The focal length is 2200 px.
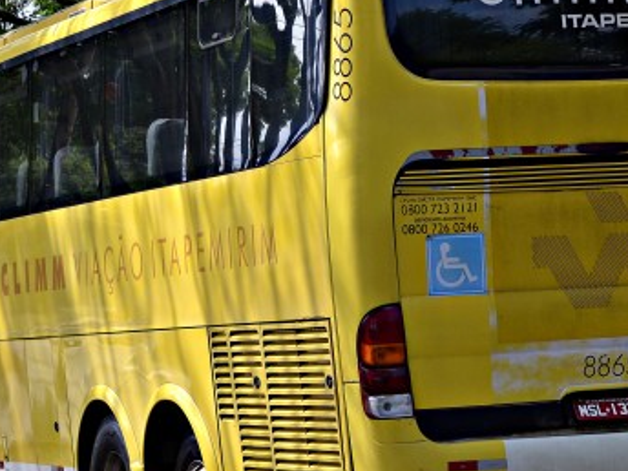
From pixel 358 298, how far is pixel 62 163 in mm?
4466

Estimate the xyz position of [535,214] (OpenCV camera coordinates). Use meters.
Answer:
(1.09, -0.10, 10.84)

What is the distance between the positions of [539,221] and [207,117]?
233cm

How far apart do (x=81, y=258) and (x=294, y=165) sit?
345cm

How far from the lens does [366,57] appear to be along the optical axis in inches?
422

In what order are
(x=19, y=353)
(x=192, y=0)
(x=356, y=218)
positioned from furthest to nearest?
(x=19, y=353), (x=192, y=0), (x=356, y=218)

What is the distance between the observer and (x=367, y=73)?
10700 millimetres

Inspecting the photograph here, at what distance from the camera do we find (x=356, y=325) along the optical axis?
10.6 metres

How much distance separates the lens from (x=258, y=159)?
38.0 feet

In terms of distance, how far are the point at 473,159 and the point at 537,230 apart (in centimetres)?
47

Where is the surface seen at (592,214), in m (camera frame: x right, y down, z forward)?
(1.39, -0.10, 10.95)

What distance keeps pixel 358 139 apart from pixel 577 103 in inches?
46.8

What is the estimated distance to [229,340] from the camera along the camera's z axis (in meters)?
12.0

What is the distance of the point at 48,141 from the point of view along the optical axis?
1484cm

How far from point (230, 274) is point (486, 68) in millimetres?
1983

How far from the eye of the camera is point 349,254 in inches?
418

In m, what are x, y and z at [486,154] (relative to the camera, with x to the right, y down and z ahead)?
(0.85, -0.40, 10.81)

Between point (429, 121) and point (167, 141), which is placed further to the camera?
point (167, 141)

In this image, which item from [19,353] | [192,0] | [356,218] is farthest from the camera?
[19,353]

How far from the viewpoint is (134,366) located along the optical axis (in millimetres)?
13384

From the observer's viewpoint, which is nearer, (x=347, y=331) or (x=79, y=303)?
(x=347, y=331)

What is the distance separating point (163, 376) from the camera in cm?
1294

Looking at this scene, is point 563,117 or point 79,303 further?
point 79,303
